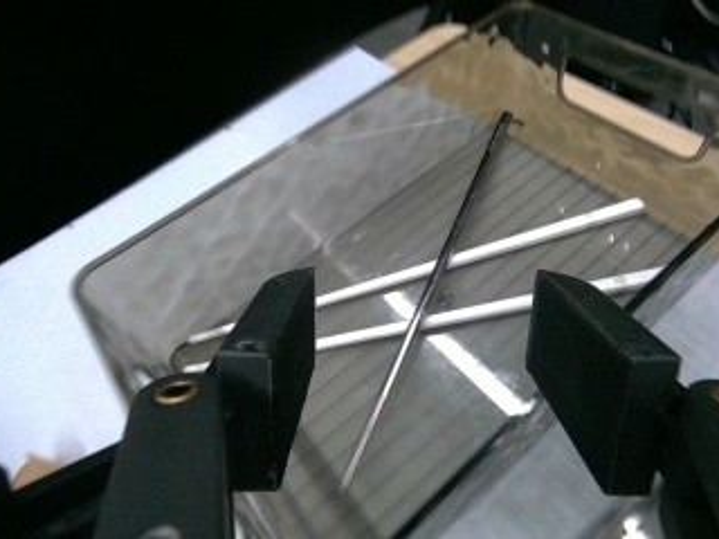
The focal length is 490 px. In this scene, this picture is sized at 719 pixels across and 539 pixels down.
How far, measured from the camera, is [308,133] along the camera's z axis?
0.226 meters

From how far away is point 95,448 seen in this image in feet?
0.778

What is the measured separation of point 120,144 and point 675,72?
15.11 inches

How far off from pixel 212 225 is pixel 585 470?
0.189 m

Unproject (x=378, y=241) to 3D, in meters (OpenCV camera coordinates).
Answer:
(0.011, -0.016, 0.275)

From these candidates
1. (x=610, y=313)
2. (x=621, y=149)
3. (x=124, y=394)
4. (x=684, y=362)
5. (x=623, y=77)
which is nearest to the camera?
(x=610, y=313)

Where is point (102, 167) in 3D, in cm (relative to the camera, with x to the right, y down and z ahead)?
(-20.6, -8.2, 39.6)

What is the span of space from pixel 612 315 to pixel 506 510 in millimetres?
142

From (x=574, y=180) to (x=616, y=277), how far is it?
2.73 inches

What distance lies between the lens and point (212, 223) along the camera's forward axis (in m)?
0.222

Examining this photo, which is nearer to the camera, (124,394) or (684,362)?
(124,394)

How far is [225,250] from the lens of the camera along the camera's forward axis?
23.7 centimetres

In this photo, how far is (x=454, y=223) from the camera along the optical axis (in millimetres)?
269

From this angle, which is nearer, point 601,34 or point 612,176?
point 601,34

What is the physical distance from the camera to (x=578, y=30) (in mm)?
241

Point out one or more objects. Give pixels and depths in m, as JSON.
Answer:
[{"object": "thin metal skewer", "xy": [434, 279], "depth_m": 0.249}]

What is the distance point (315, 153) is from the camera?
23.6 centimetres

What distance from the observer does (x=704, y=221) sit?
23.9 cm
